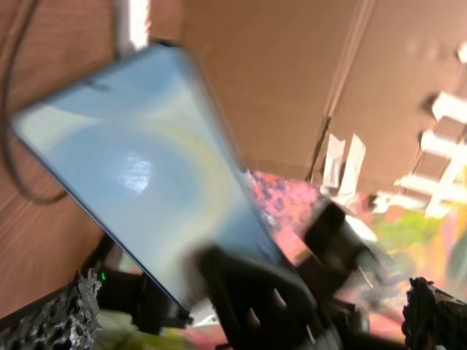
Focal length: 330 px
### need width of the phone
It's about 77 millimetres across.

